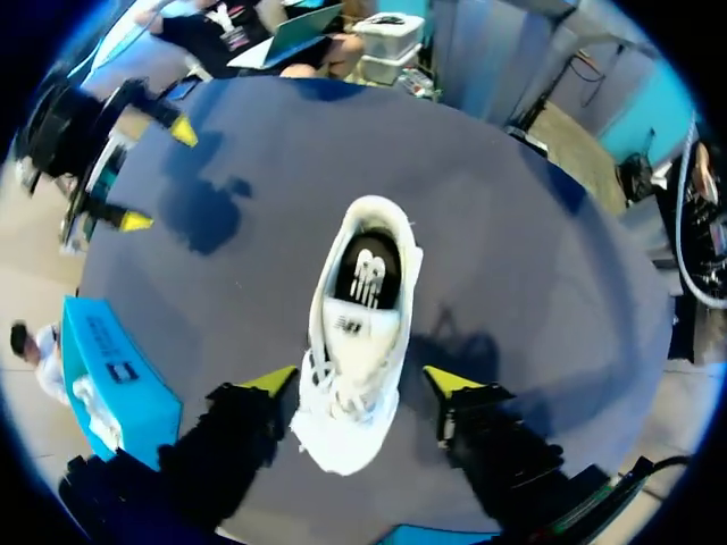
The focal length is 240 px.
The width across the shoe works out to 3.0 inches.
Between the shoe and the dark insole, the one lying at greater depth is the dark insole.
